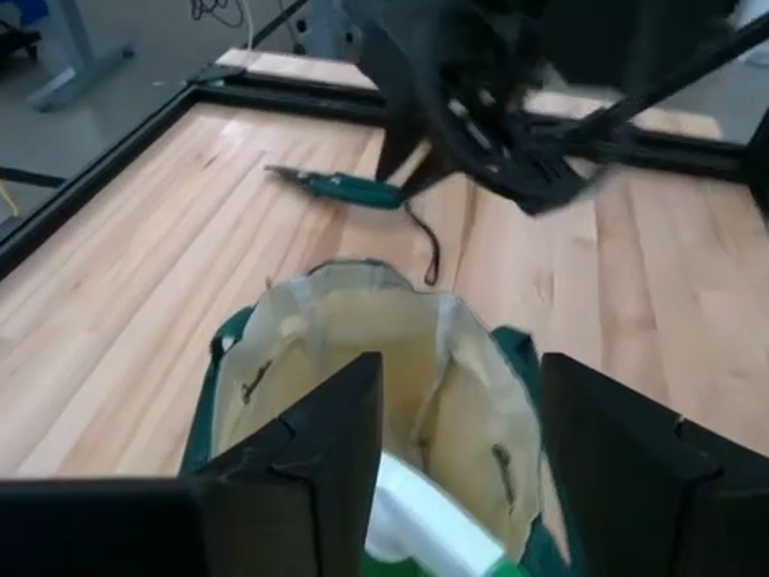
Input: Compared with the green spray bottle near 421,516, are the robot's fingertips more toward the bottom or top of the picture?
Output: The robot's fingertips are nearer the top of the picture than the green spray bottle near 421,516.
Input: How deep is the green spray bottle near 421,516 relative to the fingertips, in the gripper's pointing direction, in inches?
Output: 1.9 in or so.
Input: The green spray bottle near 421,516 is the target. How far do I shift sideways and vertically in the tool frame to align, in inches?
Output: It's 0.3 in to the left and 3.2 in down.
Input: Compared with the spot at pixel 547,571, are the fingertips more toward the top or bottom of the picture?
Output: The fingertips are closer to the top edge than the spot at pixel 547,571.
